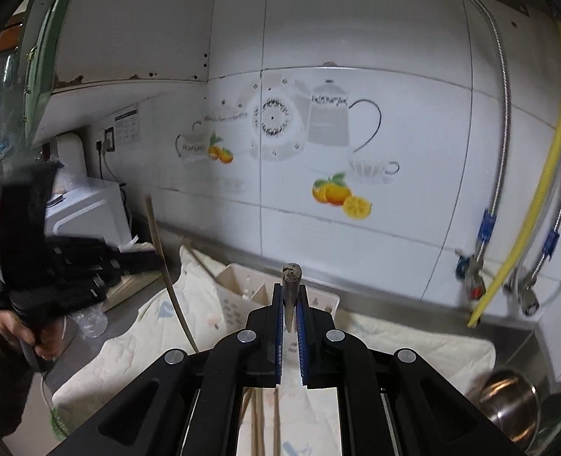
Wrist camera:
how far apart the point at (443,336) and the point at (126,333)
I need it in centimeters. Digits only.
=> 63.9
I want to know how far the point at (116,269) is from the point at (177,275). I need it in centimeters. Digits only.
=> 47.0
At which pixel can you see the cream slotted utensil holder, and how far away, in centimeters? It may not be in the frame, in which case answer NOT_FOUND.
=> (234,278), 40.2cm
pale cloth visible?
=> Yes.
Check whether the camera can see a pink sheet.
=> No.
